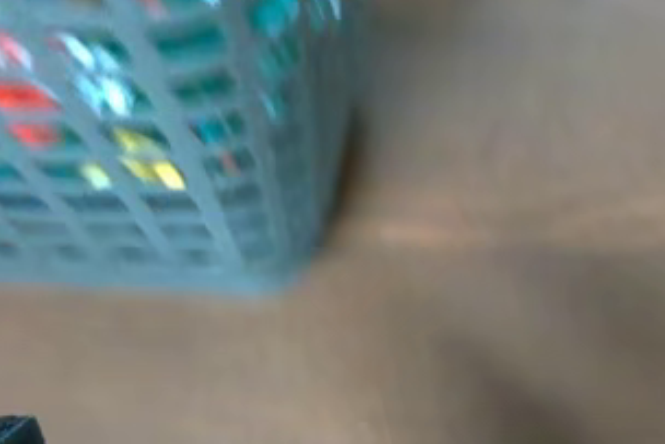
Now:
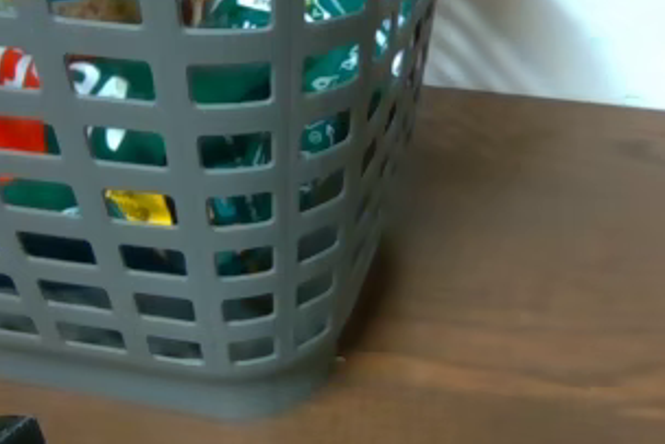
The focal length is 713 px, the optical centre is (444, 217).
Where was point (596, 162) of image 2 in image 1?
[535, 9]
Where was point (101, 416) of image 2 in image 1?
[153, 305]
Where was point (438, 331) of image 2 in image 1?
[405, 196]
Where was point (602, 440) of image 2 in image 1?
[540, 272]
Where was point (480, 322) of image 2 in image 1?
[439, 184]
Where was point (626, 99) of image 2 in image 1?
out of view
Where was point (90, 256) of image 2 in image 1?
[121, 201]
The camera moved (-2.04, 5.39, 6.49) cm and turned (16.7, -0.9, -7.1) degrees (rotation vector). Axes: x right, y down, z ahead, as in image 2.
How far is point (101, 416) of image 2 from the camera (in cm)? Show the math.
Match in image 1: (153, 305)
Lens distortion: small
With the camera's turn undone = (153, 305) rotated by (-16.7, 0.9, 7.1) degrees = (122, 488)
Parallax in y = 488 - 416 = 72 px
Pixels from centre = 488 - 217 = 271 px
Depth = (focal length · move down - pixels from centre · move ahead) / parallax = (713 · 5.39 - 271 · 6.49) / 72 = (3843.07 - 1758.79) / 72 = 2084.28 / 72 = 28.9 cm
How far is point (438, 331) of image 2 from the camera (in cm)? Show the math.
Match in image 1: (405, 196)
Lens distortion: small
With the camera's turn undone = (405, 196) rotated by (-16.7, 0.9, 7.1) degrees = (405, 403)
Parallax in y = 403 - 331 = 72 px
Pixels from centre = 403 - 217 = 186 px
Depth = (focal length · move down - pixels from centre · move ahead) / parallax = (713 · 5.39 - 186 · 6.49) / 72 = (3843.07 - 1207.14) / 72 = 2635.93 / 72 = 36.6 cm
